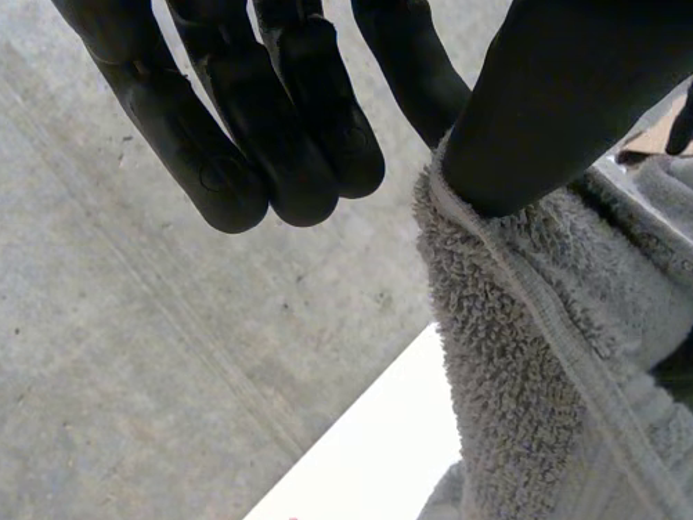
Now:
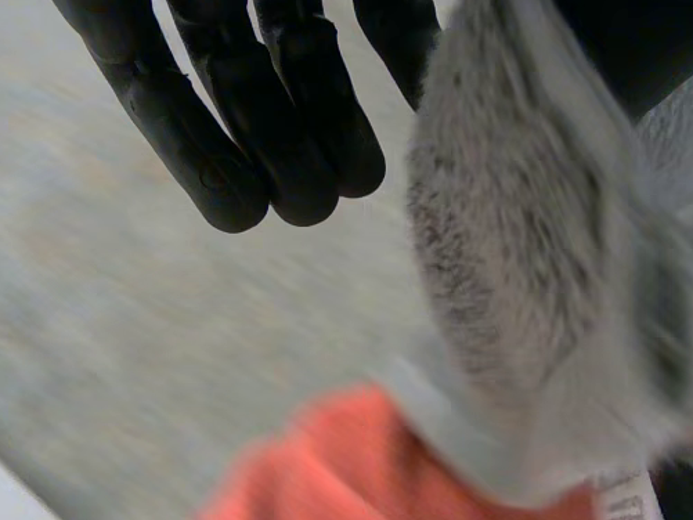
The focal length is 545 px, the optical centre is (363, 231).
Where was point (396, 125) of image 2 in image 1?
[155, 307]
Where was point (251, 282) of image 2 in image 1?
out of view
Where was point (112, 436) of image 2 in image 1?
out of view
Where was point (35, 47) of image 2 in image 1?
out of view
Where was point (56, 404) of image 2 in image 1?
out of view
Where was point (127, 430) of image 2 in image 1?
out of view
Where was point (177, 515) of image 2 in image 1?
out of view
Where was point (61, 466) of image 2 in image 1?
out of view
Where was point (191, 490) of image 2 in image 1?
out of view
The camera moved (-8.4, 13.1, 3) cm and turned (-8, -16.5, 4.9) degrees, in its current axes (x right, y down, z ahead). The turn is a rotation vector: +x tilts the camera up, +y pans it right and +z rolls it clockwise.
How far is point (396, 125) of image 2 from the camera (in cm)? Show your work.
In image 1: (155, 307)
Lens distortion: small
Without the rotation = (155, 307) rotated by (8, 16.5, -4.9) degrees = (326, 237)
Disparity in y = 237 - 125 = 112 px
Pixels from centre = 237 - 231 = 6 px
Depth = (focal length × move down - pixels from centre × move ahead) / disparity = (545 × 13.1 - 6 × 3) / 112 = (7139.5 - 18) / 112 = 7121.5 / 112 = 63.6 cm
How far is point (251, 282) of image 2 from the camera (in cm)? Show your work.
In image 1: out of view, so can't triangulate
Depth by eye ≈ 59.1 cm
